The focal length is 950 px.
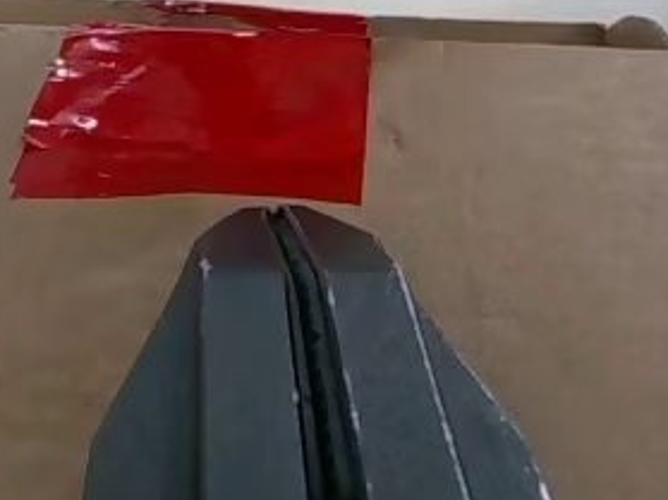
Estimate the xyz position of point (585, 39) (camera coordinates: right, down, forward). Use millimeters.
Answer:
(42, -36, 163)

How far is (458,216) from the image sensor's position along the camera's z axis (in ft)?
0.392

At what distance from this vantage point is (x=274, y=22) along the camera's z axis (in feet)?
0.484

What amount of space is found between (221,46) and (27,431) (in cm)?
7.1

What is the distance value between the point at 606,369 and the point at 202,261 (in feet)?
0.160

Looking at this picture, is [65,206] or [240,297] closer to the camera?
[240,297]

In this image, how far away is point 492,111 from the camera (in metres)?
0.134

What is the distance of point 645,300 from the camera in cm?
11.2

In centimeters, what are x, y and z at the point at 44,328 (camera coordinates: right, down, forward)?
(-3.2, 0.9, 10.3)

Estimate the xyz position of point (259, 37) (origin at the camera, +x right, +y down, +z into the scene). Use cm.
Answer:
(-1.2, -3.3, 14.4)

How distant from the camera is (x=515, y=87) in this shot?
0.449 feet

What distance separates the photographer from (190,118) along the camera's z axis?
0.130m

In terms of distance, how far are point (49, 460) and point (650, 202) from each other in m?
0.079

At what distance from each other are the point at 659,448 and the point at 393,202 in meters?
0.041

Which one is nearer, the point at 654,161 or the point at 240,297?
the point at 240,297

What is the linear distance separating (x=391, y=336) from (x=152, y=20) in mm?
94

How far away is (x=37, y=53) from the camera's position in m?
0.140

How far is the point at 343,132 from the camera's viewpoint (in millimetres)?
129

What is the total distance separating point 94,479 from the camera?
62mm

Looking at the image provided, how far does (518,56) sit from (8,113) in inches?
2.95
